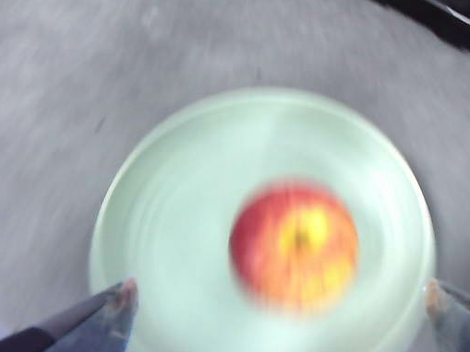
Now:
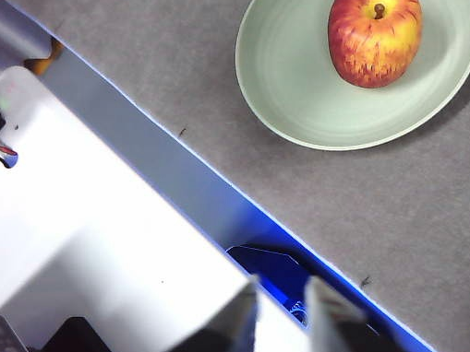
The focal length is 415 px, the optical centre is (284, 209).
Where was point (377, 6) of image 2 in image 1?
[299, 237]
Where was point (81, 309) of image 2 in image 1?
out of view
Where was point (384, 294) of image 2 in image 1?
out of view
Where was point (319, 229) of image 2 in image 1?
out of view
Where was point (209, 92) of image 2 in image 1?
[53, 285]
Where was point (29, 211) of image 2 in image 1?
out of view
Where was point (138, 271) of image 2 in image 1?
out of view
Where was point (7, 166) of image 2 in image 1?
out of view
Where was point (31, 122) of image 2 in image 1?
out of view
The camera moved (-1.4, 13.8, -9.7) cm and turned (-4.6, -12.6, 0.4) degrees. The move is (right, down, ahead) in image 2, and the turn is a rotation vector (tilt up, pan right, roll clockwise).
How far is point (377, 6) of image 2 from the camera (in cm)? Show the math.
Match in image 1: (299, 237)
Lens distortion: small
Without the rotation = (299, 237) rotated by (4.6, 12.6, -0.4) degrees = (393, 203)
Parallax in y = 203 − 6 = 197 px
Pixels from centre = 203 − 209 = -6 px
Depth = (focal length × move down − pixels from centre × move ahead) / parallax = (415 × 13.8 − (-6) × (-9.7)) / 197 = (5727 − 58.2) / 197 = 5668.8 / 197 = 28.8 cm
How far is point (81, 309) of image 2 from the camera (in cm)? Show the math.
Match in image 1: out of view, so can't triangulate
Depth by eye ≈ 39.0 cm
